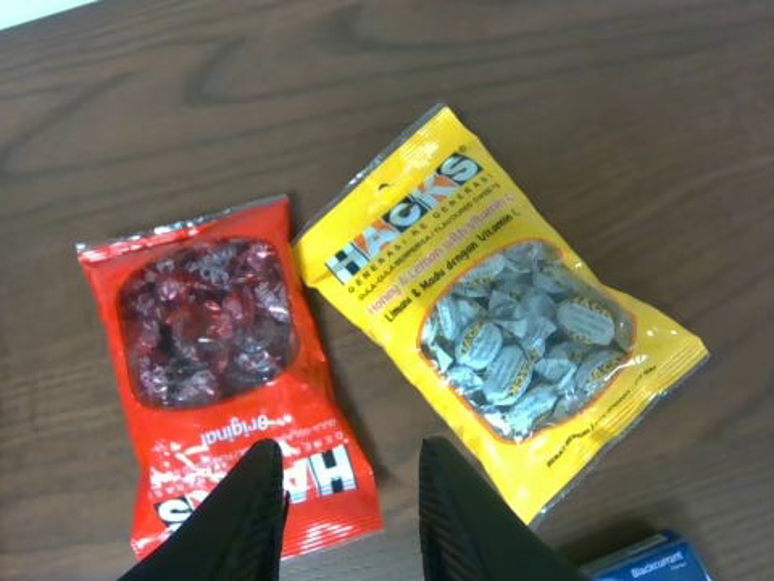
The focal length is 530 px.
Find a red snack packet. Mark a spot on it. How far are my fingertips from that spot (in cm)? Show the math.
Where the fingertips would meet: pixel (342, 480), depth ~ 9.5 cm
Red snack packet: pixel (213, 341), depth ~ 24.4 cm
Ahead = object depth - fingertip depth = 24.4 - 9.5 = 14.9 cm
Right of the fingertips ~ -6.0 cm
Down from the fingertips ~ -1.0 cm
Total distance = sqrt(ahead**2 + right**2 + down**2) = sqrt(14.9**2 + (-6.0)**2 + (-1.0)**2) = 16.1 cm
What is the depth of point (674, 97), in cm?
27.8
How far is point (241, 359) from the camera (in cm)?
24.1
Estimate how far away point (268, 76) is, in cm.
31.1
